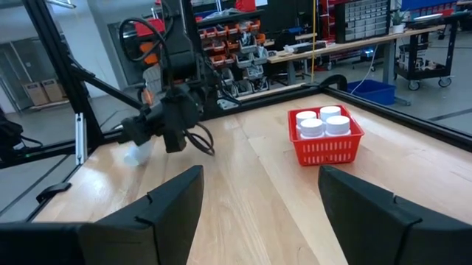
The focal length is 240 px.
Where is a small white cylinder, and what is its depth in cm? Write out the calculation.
Position in the image: (328, 111)
Edge pixels: (320, 114), (340, 114)
Span in pixels = 340 - 320 = 20 px
Physical span ~ 3.4 cm
Distance from the camera = focal length * physical span / span in pixels = 240 * 3.4 / 20 = 40.8 cm
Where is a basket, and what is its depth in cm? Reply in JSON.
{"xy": [327, 150], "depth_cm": 39.2}
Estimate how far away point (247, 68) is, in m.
2.256
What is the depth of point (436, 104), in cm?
247.4
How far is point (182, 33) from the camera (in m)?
0.461
